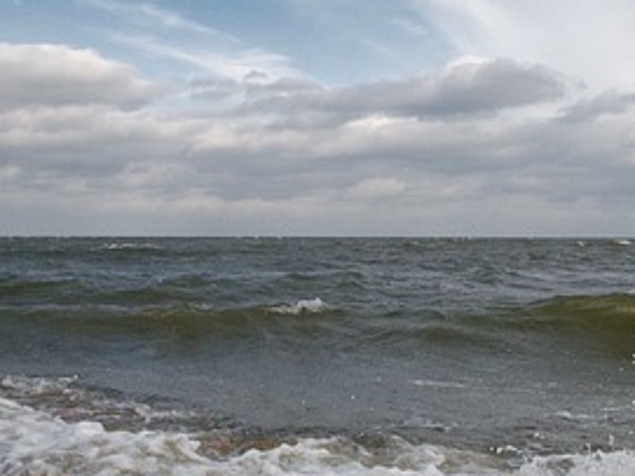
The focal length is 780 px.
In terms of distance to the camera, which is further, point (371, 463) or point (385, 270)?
point (385, 270)

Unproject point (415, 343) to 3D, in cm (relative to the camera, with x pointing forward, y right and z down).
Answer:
(1132, 139, 154)

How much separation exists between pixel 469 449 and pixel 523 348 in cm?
556

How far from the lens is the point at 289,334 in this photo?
40.0 ft

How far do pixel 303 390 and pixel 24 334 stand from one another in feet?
18.8

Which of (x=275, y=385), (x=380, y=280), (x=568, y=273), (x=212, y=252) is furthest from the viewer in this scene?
(x=212, y=252)

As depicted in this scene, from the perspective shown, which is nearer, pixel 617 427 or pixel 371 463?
pixel 371 463

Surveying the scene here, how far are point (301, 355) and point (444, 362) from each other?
6.14ft

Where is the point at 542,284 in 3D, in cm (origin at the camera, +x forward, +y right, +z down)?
(2079, 574, 127)

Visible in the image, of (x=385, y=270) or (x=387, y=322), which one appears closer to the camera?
(x=387, y=322)

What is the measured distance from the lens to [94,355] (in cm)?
1010

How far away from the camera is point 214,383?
334 inches

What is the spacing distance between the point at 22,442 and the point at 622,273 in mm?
23886

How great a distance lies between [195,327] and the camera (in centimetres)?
1260

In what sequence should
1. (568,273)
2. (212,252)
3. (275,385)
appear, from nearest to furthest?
(275,385), (568,273), (212,252)

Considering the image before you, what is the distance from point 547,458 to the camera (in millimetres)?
5675

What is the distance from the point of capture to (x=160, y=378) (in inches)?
342

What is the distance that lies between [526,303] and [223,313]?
5764 mm

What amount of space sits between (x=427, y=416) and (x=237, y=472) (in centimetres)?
251

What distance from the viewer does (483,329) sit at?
12.4 meters

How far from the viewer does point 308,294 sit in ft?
57.0

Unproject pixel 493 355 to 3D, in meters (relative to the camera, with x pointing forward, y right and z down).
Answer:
(10.57, 2.30, 1.58)

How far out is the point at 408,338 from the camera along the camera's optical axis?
1167cm
